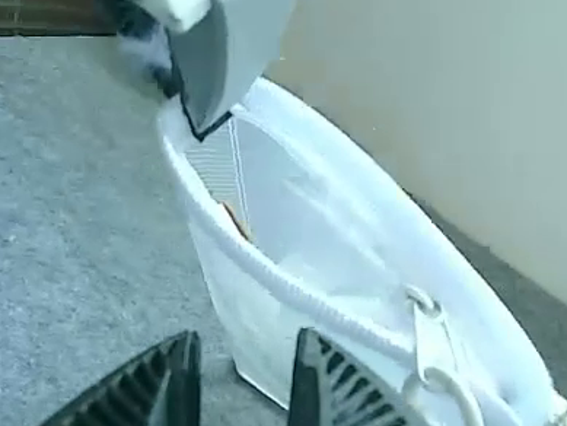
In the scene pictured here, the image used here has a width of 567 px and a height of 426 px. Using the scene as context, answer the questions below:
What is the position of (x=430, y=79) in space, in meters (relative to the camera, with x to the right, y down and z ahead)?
(0.120, -0.109, 0.544)

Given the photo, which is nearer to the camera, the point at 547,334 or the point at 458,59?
the point at 547,334

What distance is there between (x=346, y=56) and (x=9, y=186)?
320 mm

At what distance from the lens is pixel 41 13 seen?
684mm

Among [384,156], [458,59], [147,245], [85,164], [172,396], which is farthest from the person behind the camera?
[384,156]

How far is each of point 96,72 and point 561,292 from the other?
17.40 inches

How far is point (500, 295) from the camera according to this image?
482 millimetres

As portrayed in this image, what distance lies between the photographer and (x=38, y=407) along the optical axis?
29.4cm

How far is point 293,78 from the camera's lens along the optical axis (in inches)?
25.71

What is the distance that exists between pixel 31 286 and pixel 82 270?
0.031m

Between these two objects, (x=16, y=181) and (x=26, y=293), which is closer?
(x=26, y=293)

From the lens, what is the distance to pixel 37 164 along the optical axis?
0.454 metres

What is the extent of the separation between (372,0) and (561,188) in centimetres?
22.3

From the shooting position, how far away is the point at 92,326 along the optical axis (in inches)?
13.54

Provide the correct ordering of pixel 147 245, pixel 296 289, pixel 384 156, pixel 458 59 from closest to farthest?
pixel 296 289
pixel 147 245
pixel 458 59
pixel 384 156

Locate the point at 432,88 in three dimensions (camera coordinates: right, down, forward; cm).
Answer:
(12.1, -10.1, 54.5)

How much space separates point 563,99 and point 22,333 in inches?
15.07

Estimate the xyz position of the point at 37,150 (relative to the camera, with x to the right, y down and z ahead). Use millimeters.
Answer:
(-178, -45, 469)

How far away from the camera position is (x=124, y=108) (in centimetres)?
56.6

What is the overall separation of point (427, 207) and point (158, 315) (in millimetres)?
284

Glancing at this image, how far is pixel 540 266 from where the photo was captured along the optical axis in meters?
0.507

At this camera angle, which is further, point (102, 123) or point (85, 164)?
point (102, 123)

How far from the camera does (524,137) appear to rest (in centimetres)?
49.7
